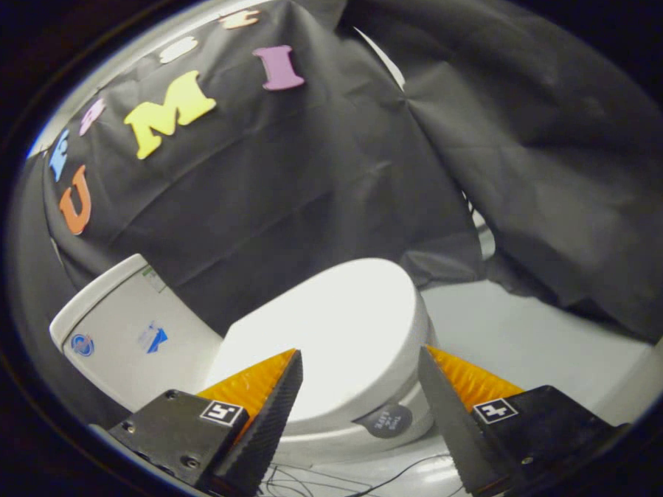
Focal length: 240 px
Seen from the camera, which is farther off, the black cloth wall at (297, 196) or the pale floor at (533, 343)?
The black cloth wall
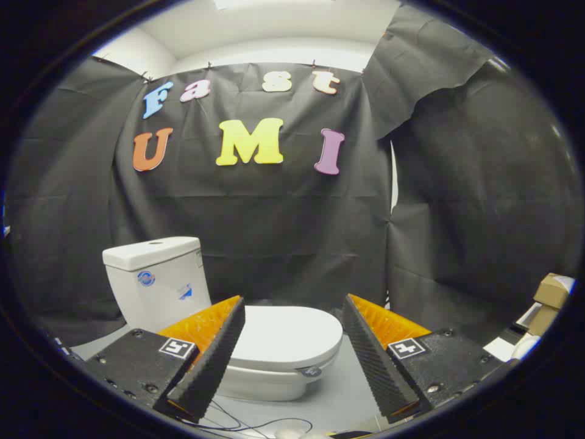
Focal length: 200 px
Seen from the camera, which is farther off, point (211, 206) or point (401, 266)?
Point (211, 206)
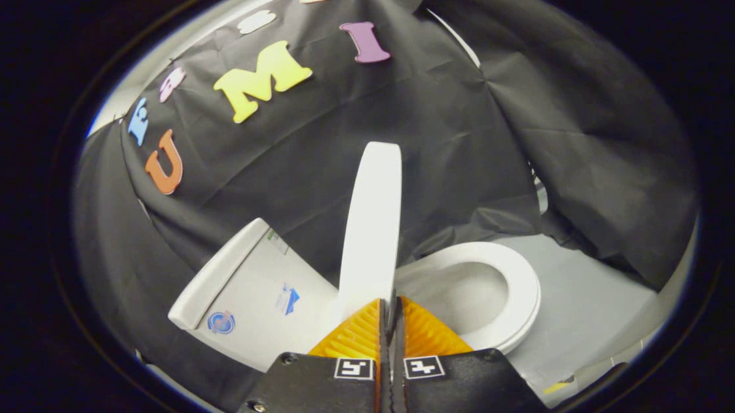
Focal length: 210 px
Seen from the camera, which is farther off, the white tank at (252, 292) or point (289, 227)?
Point (289, 227)
